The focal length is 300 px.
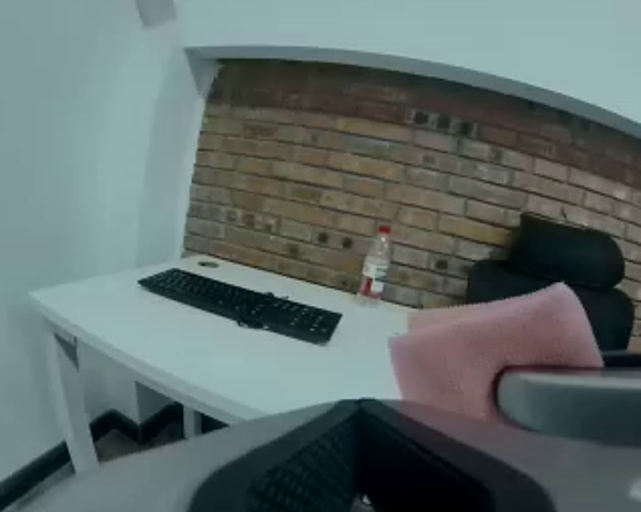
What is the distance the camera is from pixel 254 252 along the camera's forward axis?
100.5cm

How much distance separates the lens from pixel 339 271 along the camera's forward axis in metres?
0.935

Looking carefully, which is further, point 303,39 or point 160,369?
point 303,39

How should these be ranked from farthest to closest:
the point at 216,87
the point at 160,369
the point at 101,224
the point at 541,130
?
1. the point at 216,87
2. the point at 101,224
3. the point at 541,130
4. the point at 160,369

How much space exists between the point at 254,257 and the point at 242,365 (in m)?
0.594

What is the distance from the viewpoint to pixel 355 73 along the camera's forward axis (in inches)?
33.74

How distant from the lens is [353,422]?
0.097 meters

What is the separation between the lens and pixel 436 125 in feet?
2.672

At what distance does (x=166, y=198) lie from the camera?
972mm

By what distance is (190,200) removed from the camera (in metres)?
1.055

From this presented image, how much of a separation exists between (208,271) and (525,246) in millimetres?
876

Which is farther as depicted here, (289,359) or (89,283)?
(89,283)

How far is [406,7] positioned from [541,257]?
74.5cm

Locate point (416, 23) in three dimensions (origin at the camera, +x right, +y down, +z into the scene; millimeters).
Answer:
(236, -607, 650)

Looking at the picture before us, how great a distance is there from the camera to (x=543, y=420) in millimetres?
96

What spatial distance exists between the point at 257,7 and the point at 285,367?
3.188 feet

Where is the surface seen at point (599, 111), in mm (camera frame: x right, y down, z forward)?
(737, -393, 576)

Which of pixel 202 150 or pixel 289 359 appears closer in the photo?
pixel 289 359

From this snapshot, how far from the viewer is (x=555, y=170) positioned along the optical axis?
732 mm

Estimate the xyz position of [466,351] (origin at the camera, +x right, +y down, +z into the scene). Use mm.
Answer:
(68, 45, 129)

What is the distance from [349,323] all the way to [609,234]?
846mm

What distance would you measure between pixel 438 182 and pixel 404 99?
0.894 ft

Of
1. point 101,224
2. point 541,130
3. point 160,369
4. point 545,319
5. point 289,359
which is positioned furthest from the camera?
point 101,224
